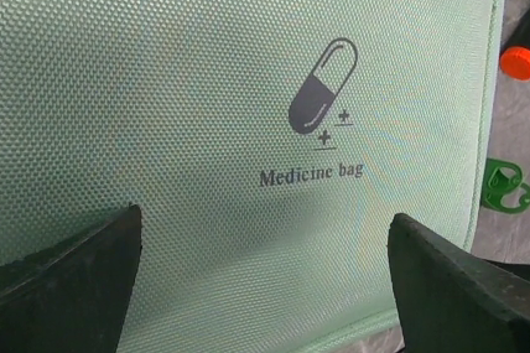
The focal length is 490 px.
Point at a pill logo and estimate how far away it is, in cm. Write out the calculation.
Location: (334, 67)
Opposite edges: (294, 130), (350, 41)
Size in the image = √((350 - 294)² + (130 - 41)²) = 105 px
Actual size ≈ 4.1 cm
Distance from the camera = focal length × actual size / size in the image = 490 × 4.1 / 105 = 19.1 cm
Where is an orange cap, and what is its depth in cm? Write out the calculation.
Location: (521, 63)
Opposite edges: (515, 78), (525, 49)
Size in the image = √((525 - 515)² + (78 - 49)²) = 31 px
Actual size ≈ 2.8 cm
Distance from the camera = focal length × actual size / size in the image = 490 × 2.8 / 31 = 44.3 cm
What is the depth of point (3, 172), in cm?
12.0
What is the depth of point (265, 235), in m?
0.179
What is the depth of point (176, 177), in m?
0.151
